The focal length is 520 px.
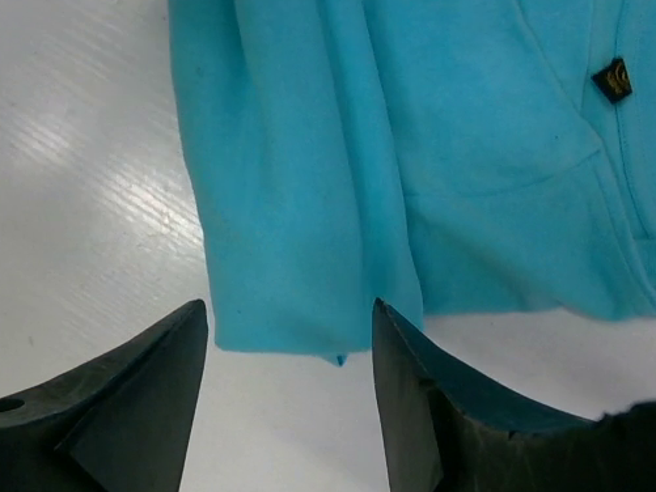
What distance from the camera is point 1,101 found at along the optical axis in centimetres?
24.9

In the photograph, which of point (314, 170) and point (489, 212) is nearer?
point (314, 170)

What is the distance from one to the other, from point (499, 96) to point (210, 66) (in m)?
0.125

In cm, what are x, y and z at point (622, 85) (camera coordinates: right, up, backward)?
(12.8, 7.0, -22.9)

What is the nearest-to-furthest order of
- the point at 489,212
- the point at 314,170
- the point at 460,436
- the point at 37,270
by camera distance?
the point at 460,436 → the point at 314,170 → the point at 489,212 → the point at 37,270

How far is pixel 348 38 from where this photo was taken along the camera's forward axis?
214 millimetres

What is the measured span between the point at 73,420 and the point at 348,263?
0.524 feet

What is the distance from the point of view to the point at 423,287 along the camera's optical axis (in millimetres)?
250

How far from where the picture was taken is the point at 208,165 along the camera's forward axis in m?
0.221

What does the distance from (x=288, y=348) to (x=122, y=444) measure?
153mm

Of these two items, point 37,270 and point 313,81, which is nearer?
point 313,81

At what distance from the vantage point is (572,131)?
9.18 inches

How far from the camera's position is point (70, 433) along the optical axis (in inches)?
2.51

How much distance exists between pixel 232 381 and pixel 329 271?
9.5 cm

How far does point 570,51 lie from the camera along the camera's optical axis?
22.6cm

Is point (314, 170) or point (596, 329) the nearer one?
point (314, 170)

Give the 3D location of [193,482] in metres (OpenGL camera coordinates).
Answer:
(-0.076, -0.132, -0.283)

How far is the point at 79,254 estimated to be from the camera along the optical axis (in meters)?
0.261

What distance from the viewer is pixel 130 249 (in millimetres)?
260

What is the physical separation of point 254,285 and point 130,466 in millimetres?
142

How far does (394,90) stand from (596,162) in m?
0.096

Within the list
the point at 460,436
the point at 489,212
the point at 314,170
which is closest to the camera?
the point at 460,436

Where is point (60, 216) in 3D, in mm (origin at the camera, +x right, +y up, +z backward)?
(-138, 15, -258)
